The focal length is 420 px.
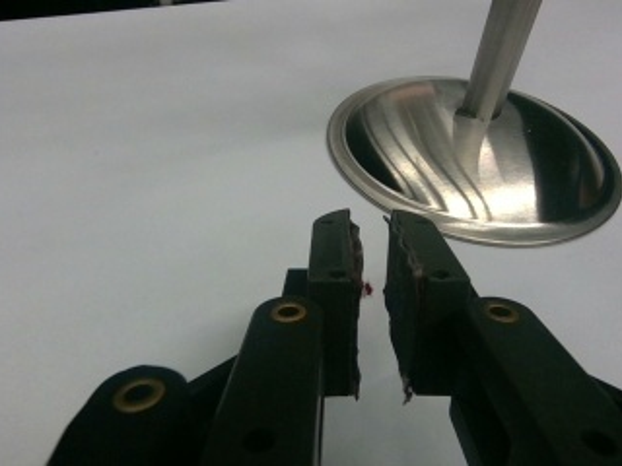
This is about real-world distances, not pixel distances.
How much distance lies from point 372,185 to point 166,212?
0.089 meters

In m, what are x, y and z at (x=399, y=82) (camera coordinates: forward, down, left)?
(0.254, -0.092, -0.054)

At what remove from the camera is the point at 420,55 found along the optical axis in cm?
30.0

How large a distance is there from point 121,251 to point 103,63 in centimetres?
17.2

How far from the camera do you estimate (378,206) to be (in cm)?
18.2

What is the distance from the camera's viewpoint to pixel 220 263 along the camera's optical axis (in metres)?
0.159

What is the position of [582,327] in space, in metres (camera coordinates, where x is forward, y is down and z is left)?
(0.141, 0.033, -0.094)

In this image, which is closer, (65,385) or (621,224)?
(65,385)

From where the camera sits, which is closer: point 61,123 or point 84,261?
point 84,261

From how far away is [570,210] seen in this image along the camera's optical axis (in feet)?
0.588

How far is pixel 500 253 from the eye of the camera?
0.540 feet

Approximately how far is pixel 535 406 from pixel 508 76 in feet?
0.587

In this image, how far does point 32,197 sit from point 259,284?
10.9cm

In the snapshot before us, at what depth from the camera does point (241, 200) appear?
0.603 ft

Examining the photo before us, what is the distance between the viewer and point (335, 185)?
0.192 meters

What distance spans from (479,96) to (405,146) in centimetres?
4.3

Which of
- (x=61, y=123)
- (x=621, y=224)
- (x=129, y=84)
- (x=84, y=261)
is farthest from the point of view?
(x=129, y=84)

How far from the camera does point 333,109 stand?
241mm

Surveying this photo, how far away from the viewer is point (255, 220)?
0.576 ft

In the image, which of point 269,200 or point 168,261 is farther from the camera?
point 269,200

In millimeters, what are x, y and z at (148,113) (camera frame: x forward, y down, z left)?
(233, -65, 88)

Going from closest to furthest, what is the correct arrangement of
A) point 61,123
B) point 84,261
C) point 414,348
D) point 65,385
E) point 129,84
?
point 414,348 → point 65,385 → point 84,261 → point 61,123 → point 129,84

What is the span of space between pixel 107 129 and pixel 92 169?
0.035 m
